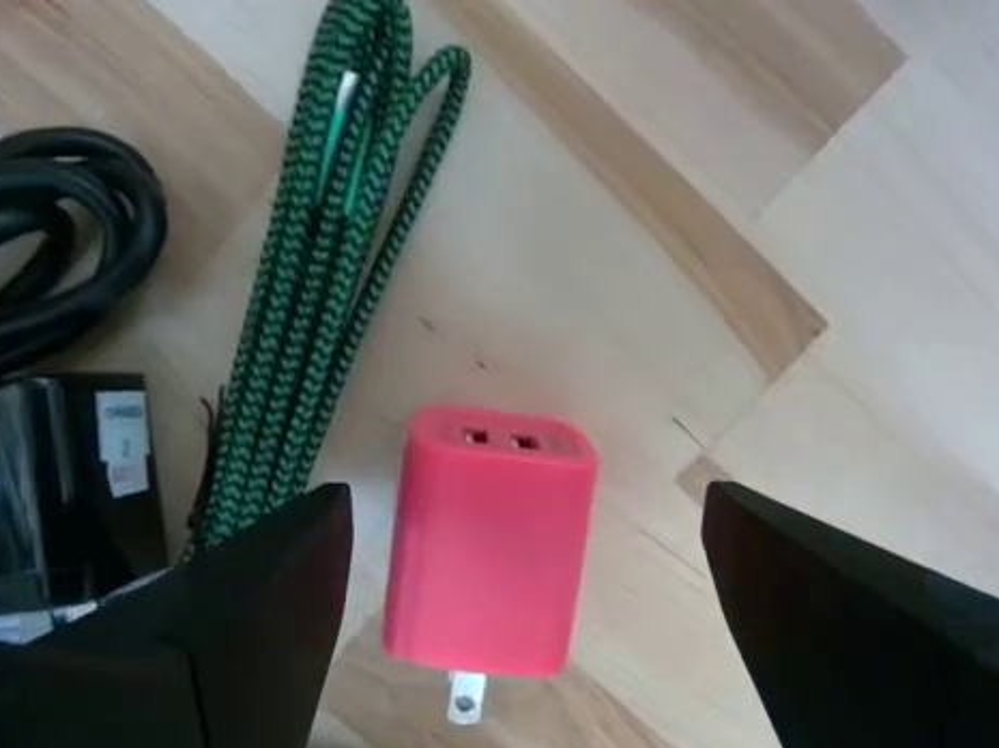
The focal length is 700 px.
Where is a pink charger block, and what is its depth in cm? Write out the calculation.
Position in the image: (484, 536)
Opposite edges: (394, 532), (585, 560)
Apparent size = √((585 - 394)² + (560 - 532)²) = 193 px
True size ≈ 3.2 cm
Depth = focal length × true size / apparent size = 700 × 3.2 / 193 = 11.6 cm
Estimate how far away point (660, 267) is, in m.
0.135
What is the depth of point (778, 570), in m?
0.085
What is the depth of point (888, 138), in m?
0.130
